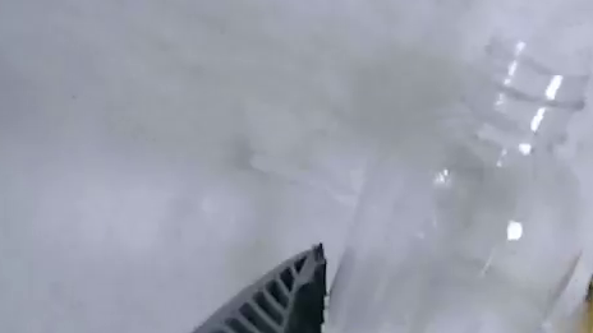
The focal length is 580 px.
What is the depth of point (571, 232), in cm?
14.1
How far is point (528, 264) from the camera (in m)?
0.141
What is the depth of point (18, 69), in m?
0.125
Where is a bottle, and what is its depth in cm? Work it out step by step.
Location: (456, 266)
Opposite edges: (347, 243), (548, 308)
Size in the image = √((548 - 347)² + (308 - 243)²) = 211 px
Actual size ≈ 5.3 cm
Distance from the camera = focal length · actual size / size in the image = 580 · 5.3 / 211 = 14.6 cm
